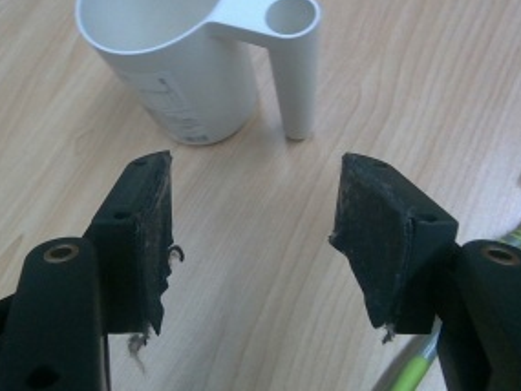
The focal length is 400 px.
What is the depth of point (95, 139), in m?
0.272
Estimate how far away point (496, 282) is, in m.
0.063
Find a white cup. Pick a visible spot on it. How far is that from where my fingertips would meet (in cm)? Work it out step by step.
Where the fingertips would meet: at (255, 194), depth ≈ 11.2 cm
White cup: at (169, 17), depth ≈ 23.2 cm
Ahead = object depth - fingertip depth = 23.2 - 11.2 = 12.0 cm
Right of the fingertips ≈ -3.9 cm
Down from the fingertips ≈ -9.7 cm
Distance = sqrt(ahead^2 + right^2 + down^2) = sqrt(12.0^2 + (-3.9)^2 + (-9.7)^2) = 15.9 cm
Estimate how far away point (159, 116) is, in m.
0.220
